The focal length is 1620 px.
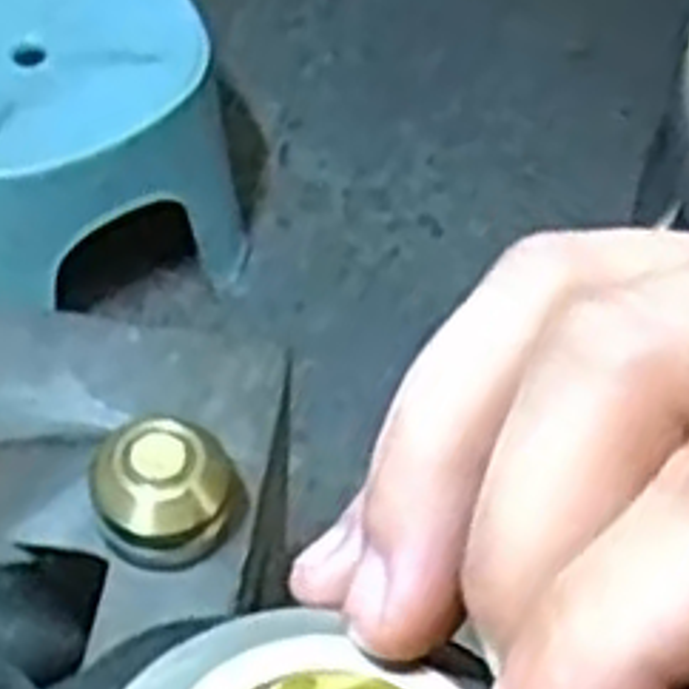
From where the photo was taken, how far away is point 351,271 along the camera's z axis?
1.12 metres

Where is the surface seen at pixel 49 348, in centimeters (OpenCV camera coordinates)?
(-14.0, 0.2, 76.6)

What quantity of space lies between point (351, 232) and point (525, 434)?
97.6 centimetres

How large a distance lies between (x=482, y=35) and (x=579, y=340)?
1088 mm

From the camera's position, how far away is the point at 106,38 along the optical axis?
1.02 metres

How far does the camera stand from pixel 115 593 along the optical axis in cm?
69.8

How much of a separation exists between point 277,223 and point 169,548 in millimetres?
486

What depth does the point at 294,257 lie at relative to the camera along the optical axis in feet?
3.72

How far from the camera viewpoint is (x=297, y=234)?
45.02 inches

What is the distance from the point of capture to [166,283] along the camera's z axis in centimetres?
110.1

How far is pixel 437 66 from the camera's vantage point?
1.23 m

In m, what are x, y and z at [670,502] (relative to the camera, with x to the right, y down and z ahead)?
(0.031, 0.015, 0.160)

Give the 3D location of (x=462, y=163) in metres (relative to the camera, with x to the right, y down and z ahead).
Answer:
(0.082, -0.127, 1.177)

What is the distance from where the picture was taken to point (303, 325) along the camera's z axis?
110.4 centimetres

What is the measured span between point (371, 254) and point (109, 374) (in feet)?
1.33

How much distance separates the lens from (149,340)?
0.77 meters

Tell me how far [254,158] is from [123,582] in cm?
54.2
